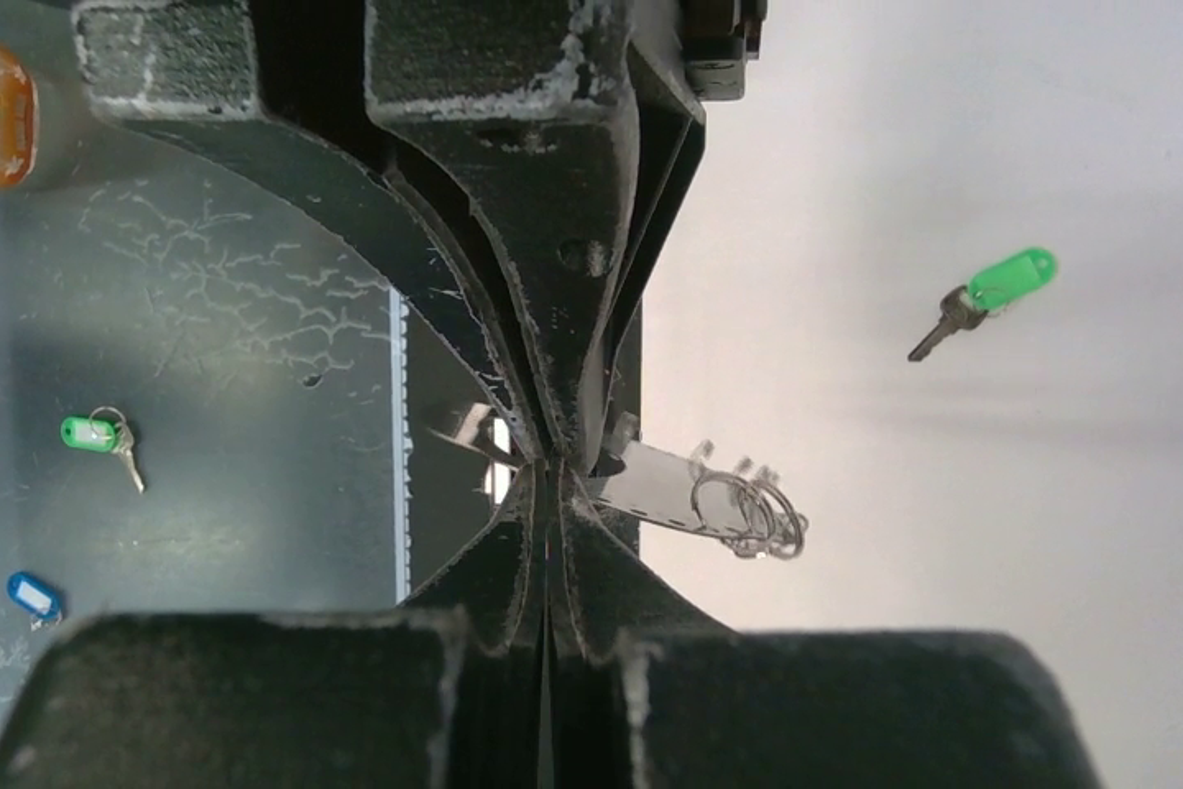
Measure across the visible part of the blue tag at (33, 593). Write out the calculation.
Actual size ≈ 4.8 cm
Edges: (16, 572), (57, 622)
Size in the image = √((57 − 16)² + (622 − 572)²) = 65 px
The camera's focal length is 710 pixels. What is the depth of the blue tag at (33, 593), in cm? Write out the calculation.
Distance from the camera = focal length × actual size ÷ size in the image = 710 × 4.8 ÷ 65 = 52.4 cm
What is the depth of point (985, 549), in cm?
41.9
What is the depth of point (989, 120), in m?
0.404
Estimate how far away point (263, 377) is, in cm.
48.6
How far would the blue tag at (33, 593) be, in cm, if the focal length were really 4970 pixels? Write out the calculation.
Distance from the camera = focal length × actual size ÷ size in the image = 4970 × 4.8 ÷ 65 = 367.0 cm
